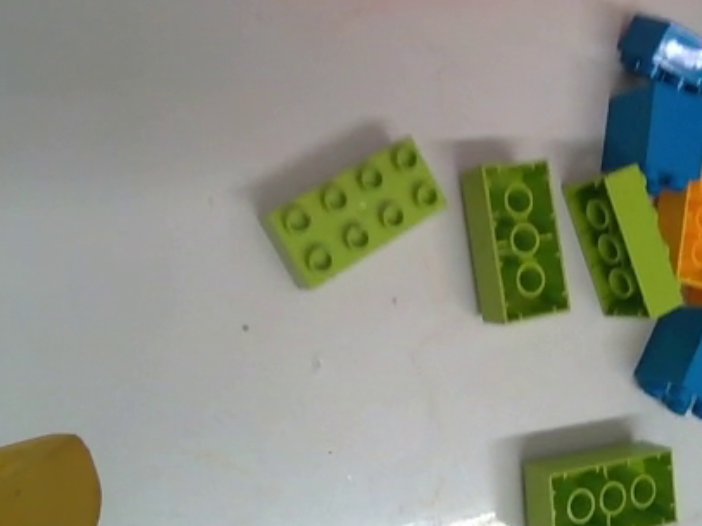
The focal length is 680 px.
For alignment with the legos @ 523,237, would you move the gripper left or right? Answer in JSON.
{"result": "right"}

How far from the camera would you say the legos @ 523,237 is in inches? Answer in JSON.
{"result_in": 11.0}

